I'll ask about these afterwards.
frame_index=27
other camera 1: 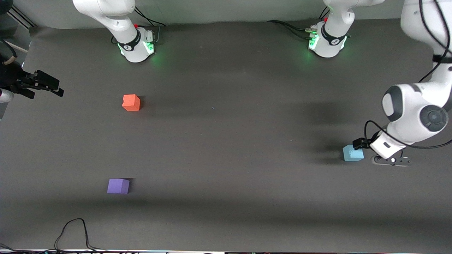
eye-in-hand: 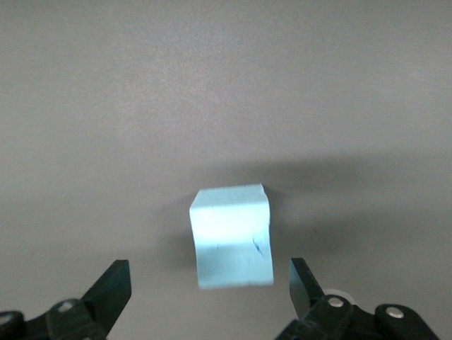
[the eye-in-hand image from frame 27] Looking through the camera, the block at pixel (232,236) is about 0.185m away.
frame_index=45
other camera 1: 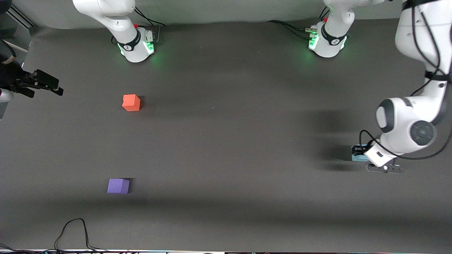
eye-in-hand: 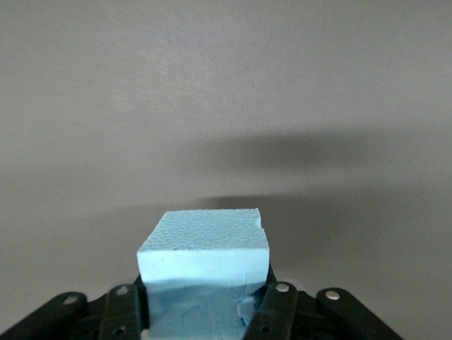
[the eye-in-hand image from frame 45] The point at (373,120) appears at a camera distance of 0.201m.
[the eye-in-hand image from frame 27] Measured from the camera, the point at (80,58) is 0.236m away.
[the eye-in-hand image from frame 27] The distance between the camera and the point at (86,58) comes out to 0.235m.
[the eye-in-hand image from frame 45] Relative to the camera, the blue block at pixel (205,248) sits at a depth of 0.117m.
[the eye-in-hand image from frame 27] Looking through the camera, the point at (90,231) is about 0.255m away.
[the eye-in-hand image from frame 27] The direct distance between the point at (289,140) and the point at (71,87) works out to 0.196m.
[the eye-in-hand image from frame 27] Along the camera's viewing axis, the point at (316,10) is 0.223m out.
